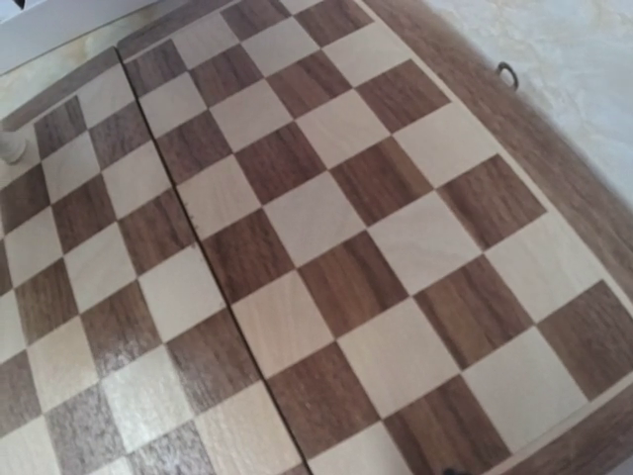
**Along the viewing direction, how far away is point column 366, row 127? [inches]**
Around 8.0 in

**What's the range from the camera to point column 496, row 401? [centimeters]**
Around 15.0 cm

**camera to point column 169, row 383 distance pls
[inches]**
Around 6.9 in

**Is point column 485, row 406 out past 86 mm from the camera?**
Yes

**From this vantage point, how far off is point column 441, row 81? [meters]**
Around 0.206 m

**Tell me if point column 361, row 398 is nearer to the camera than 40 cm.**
Yes

